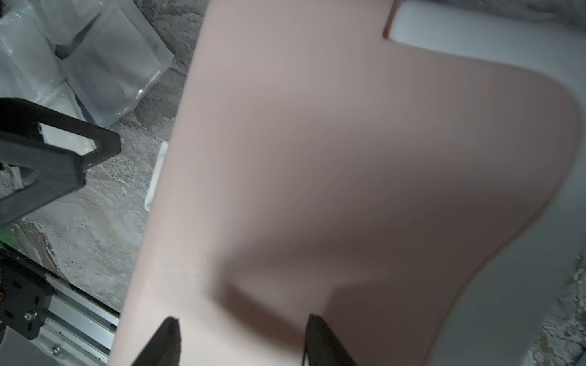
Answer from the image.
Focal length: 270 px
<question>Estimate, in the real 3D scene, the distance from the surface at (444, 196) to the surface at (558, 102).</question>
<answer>About 4.2 centimeters</answer>
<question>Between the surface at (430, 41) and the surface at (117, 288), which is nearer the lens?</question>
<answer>The surface at (430, 41)</answer>
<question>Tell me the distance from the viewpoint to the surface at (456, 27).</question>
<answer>About 10.4 centimeters</answer>
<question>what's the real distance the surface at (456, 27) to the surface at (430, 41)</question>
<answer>About 0.8 centimeters</answer>
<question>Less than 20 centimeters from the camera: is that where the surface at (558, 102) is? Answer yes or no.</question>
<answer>Yes</answer>
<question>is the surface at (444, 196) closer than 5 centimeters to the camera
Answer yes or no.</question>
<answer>No</answer>
